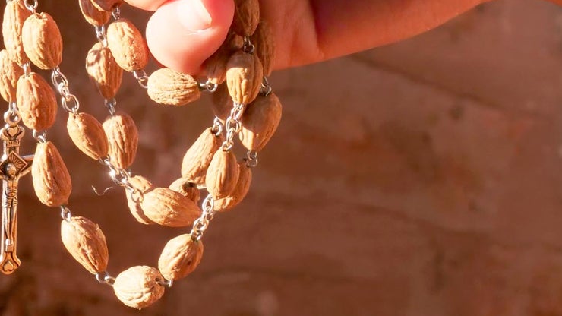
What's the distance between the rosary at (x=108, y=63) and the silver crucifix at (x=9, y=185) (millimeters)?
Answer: 38 millimeters
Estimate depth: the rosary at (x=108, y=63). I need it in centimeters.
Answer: 54 centimeters
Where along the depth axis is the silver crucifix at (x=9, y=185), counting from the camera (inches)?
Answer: 21 inches
